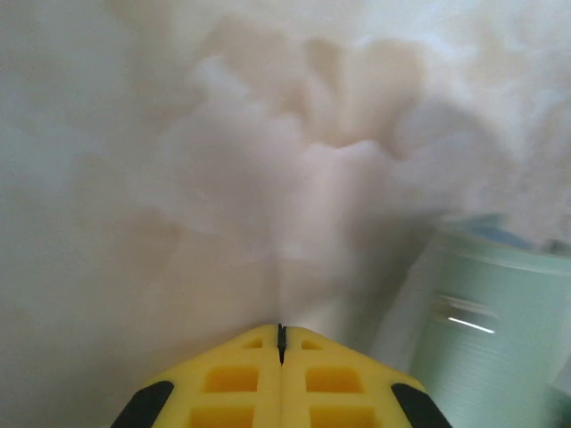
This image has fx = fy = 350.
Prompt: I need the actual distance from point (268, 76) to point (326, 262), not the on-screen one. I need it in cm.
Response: 5.2 cm.

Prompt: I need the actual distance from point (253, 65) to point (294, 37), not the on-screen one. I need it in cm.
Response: 1.0 cm.

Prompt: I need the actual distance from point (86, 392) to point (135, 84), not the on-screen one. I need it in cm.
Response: 6.1 cm.

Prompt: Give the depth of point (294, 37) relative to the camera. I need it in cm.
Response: 6.5 cm.

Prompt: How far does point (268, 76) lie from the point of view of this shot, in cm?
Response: 6.5 cm.

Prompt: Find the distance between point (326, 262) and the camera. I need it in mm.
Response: 97 mm.

